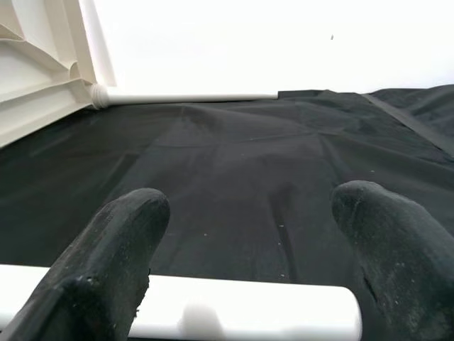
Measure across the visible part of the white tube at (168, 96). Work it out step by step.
Actual size ~ 38.5 cm
Endpoints: (91, 96), (277, 96)
Apparent size = 277 - 91 = 186 px
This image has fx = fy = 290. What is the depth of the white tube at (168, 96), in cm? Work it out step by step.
Depth = focal length * actual size / apparent size = 290 * 38.5 / 186 = 60.0 cm
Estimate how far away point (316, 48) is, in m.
0.560
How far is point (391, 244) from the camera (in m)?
0.070
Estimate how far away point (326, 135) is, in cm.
35.6
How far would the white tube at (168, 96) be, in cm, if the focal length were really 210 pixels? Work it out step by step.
Depth = focal length * actual size / apparent size = 210 * 38.5 / 186 = 43.5 cm
